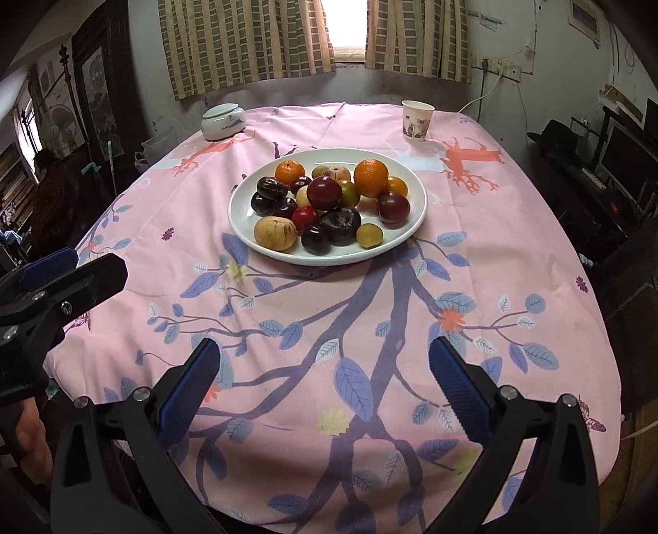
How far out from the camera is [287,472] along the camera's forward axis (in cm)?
12.5

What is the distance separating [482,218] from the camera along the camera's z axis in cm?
29.4

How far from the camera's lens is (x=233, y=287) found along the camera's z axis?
0.813 feet

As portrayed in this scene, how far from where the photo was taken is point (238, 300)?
9.43 inches

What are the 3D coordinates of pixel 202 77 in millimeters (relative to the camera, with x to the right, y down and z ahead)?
(-644, -997, 915)

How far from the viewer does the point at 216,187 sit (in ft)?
1.32

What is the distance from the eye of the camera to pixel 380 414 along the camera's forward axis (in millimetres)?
166

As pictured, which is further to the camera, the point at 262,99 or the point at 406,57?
the point at 262,99

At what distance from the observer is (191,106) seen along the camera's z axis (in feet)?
3.70

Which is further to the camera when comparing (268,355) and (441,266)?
(441,266)

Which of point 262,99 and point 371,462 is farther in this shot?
point 262,99

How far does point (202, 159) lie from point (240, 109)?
0.22 meters

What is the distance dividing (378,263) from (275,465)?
211 mm

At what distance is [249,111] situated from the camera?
737 mm

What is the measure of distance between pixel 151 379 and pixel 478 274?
0.35 meters

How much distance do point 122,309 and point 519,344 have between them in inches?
17.53

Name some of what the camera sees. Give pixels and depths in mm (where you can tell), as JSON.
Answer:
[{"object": "white plate", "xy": [246, 229]}, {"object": "red fruit", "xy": [305, 216], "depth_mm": 277}, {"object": "paper cup", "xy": [416, 121], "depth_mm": 439}, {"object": "lidded ceramic jar", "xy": [223, 121], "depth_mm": 562}]

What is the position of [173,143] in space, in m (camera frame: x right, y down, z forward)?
(-0.774, -0.637, 0.996)
